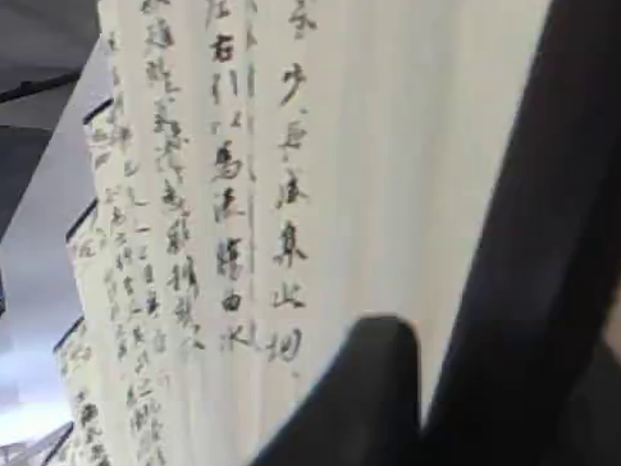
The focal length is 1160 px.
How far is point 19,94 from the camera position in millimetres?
2778

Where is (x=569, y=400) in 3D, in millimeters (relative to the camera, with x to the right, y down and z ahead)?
(21, 14, 95)

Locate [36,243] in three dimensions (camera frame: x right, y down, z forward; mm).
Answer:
(-223, 7, 1014)

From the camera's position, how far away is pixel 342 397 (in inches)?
3.88

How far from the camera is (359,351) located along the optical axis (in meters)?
0.108

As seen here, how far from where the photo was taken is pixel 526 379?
91mm

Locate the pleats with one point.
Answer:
[284, 46]

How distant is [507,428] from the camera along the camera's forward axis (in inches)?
3.70

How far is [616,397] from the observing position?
96 mm

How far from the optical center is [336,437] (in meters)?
0.092

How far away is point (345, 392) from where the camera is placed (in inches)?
3.92
